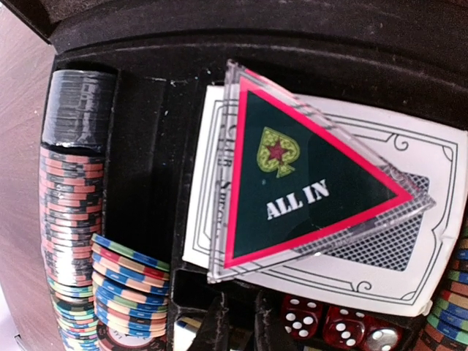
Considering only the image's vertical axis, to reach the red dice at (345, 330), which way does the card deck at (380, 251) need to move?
down

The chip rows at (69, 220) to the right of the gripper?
no

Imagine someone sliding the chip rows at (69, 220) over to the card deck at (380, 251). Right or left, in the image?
right

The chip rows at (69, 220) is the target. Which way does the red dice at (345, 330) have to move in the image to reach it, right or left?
left

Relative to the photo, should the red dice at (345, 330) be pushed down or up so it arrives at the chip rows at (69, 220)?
up

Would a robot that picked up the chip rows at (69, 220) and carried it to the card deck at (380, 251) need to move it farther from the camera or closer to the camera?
closer

